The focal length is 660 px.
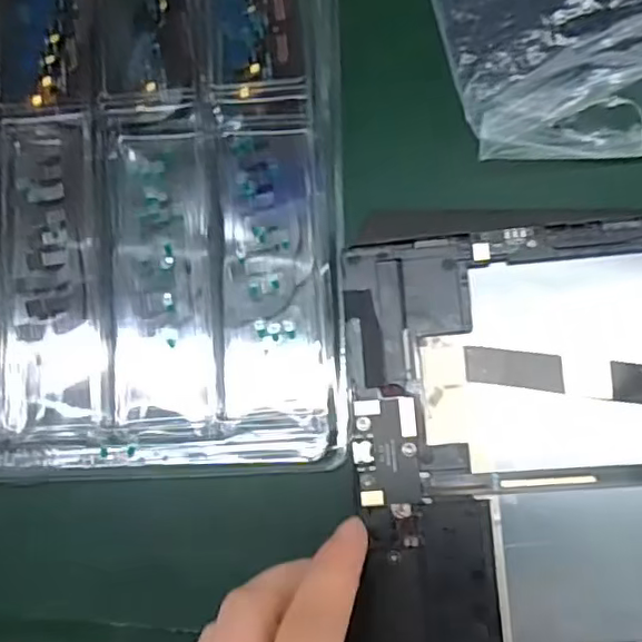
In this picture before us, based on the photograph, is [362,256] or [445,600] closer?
[445,600]

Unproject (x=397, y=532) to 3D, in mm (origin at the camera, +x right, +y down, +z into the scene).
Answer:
(27, 73, 213)

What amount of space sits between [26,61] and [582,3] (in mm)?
215

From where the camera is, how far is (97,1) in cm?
28.4

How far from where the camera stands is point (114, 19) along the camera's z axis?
0.281 m

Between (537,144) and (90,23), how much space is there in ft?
0.592

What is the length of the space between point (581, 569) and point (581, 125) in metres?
0.166

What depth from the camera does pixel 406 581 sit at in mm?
208

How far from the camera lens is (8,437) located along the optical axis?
0.834ft

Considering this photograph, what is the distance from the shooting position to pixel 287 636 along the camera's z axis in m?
0.164

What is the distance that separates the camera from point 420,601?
0.205 meters

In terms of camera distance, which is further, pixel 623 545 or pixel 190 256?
pixel 190 256

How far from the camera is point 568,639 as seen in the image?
0.200m

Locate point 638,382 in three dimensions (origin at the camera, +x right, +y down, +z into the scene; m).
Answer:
(0.109, 0.022, 0.215)

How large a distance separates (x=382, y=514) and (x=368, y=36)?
0.197 m

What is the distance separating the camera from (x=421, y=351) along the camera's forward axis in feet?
0.739

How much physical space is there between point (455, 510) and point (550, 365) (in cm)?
5.9

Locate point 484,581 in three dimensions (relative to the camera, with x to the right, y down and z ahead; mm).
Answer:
(55, 87, 205)

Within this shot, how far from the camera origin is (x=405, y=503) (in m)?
0.215

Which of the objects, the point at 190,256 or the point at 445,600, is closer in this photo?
the point at 445,600
